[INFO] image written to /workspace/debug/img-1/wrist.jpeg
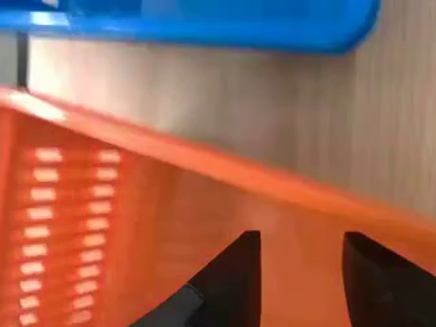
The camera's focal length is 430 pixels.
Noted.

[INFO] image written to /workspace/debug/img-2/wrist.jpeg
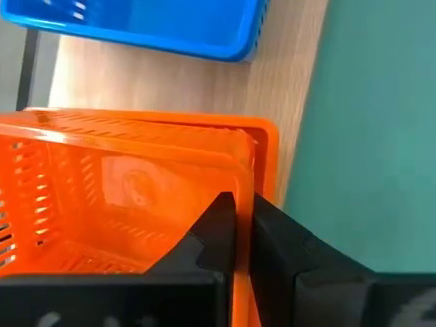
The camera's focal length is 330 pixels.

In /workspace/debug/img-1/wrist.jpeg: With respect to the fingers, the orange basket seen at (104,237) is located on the left.
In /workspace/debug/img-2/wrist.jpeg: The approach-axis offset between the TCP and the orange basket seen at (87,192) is 6.1cm.
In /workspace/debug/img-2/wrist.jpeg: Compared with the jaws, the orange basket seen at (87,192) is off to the left.
